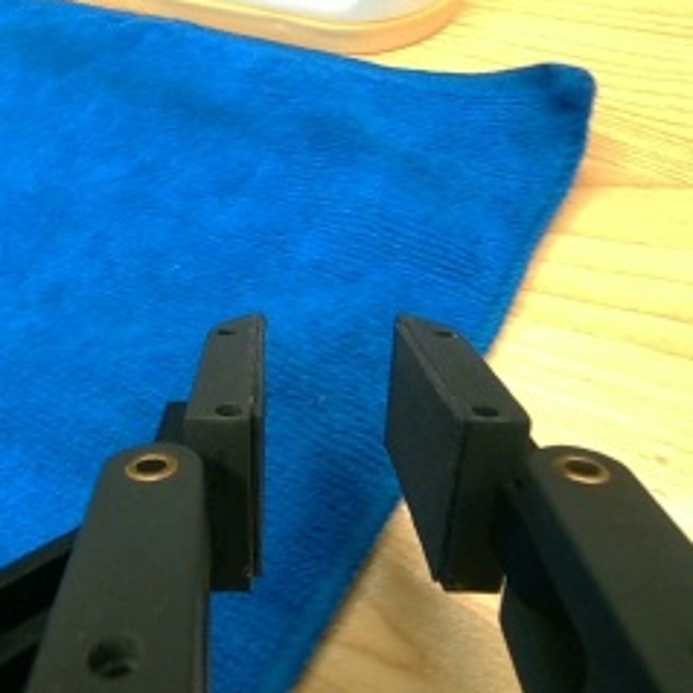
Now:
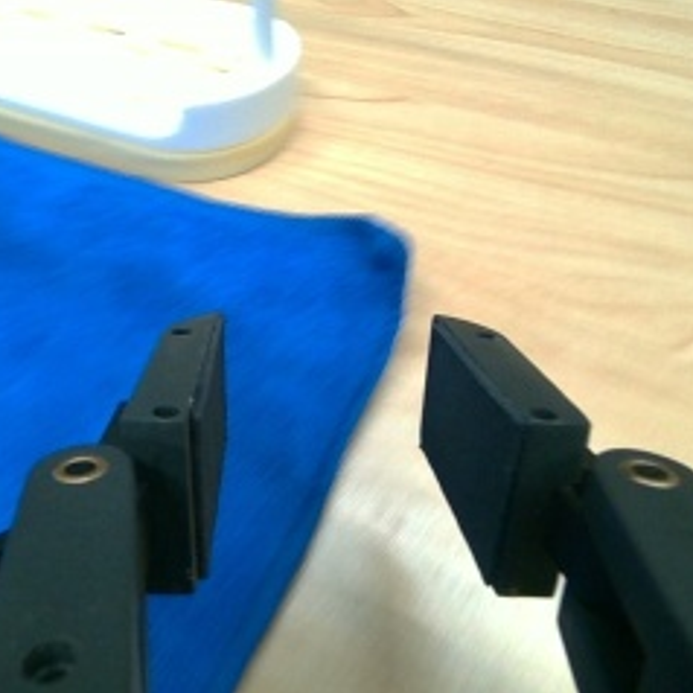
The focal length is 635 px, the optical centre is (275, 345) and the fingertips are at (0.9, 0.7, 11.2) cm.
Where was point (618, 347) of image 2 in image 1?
out of view
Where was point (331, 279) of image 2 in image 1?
[509, 127]
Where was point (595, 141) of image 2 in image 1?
out of view
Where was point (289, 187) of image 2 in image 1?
[458, 55]
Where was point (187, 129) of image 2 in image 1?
out of view
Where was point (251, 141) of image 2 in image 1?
[423, 10]
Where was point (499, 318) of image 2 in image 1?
[673, 159]
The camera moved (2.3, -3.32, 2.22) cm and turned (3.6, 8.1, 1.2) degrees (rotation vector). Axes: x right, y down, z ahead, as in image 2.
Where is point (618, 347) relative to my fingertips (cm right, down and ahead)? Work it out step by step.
In image 1: out of view, so can't triangulate
Depth by eye ~ 15.4 cm
Right of the camera = (x - centre x) * depth / focal length = (618 - 275) * 15.4 / 635 = 8.3 cm
Down from the camera = (y - centre y) * depth / focal length = (347 - 345) * 15.4 / 635 = 0.0 cm
From the fingertips = (right, down, depth) - fingertips = (8.3, 0.0, 15.4) - (0.9, 0.7, 11.2) = (7.4, -0.7, 4.2) cm
Between the fingers? no
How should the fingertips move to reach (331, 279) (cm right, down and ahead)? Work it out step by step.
In image 1: (509, 127)
Lens distortion: small
Without the rotation = (509, 127) rotated by (-3.6, -8.1, -1.2) degrees = (404, 175)
Parallax in y = 175 - 279 = -104 px
Pixels from centre = 175 - 345 = -170 px
Depth = (focal length * move down - pixels from centre * move ahead) / parallax = (635 * (-3.32) - (-170) * 2.22) / (-104) = (-2108.2 - (-377.4)) / (-104) = -1730.8 / (-104) = 16.6 cm
Right of the camera = (x - centre x) * depth / focal length = (331 - 275) * 16.6 / 635 = 1.5 cm
Down from the camera = (y - centre y) * depth / focal length = (279 - 345) * 16.6 / 635 = -1.7 cm
From the fingertips = (right, down, depth) - fingertips = (1.5, -1.7, 16.6) - (0.9, 0.7, 11.2) = (0.6, -2.4, 5.4) cm
Between the fingers? no
